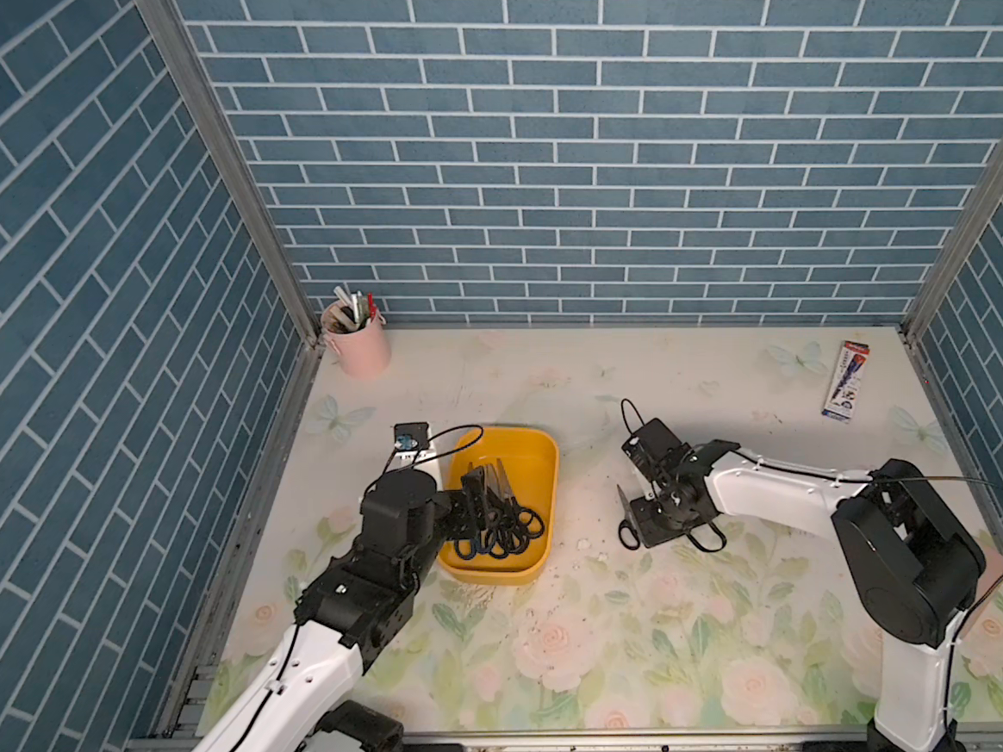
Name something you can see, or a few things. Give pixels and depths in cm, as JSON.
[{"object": "pink phone case", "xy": [995, 562], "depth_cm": 91.8}, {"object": "pen refill package", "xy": [840, 402], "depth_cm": 110.5}, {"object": "pink metal pen holder", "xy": [368, 352], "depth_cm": 110.2}]
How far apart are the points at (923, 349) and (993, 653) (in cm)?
60.7
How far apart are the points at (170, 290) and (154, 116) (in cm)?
22.6
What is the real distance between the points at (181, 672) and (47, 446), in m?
0.398
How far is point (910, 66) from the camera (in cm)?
89.0
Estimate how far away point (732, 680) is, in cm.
83.2
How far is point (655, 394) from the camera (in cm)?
114.0
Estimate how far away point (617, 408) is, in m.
1.108
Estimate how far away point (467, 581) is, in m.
0.907
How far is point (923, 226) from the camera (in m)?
1.100
